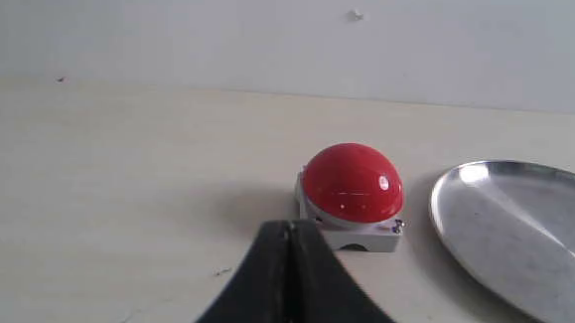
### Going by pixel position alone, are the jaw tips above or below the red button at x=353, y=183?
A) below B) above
A)

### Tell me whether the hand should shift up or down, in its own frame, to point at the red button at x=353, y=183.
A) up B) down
B)

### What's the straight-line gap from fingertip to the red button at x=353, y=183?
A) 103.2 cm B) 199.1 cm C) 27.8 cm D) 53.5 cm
C)

